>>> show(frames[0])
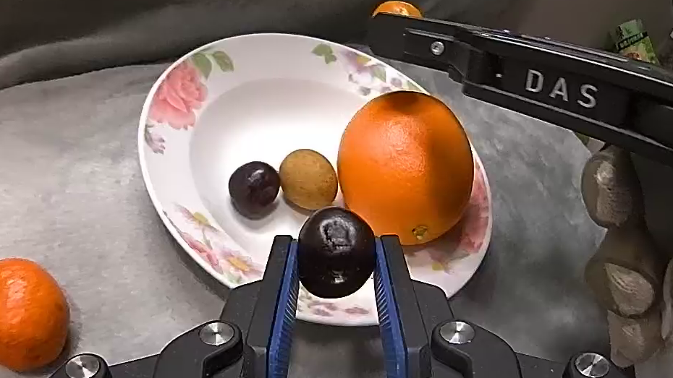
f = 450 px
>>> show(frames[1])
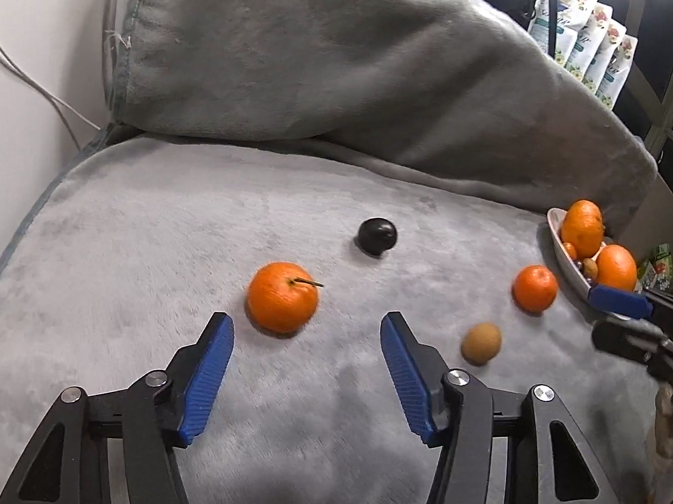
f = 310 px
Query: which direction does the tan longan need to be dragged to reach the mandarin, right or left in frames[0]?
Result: left
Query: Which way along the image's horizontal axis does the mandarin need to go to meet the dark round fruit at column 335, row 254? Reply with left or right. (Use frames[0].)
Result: right
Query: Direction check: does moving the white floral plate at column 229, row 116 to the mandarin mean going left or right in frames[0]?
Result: left
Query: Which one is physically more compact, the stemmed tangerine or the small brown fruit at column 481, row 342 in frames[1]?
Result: small brown fruit
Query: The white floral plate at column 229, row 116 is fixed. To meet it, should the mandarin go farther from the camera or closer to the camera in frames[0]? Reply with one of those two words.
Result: farther
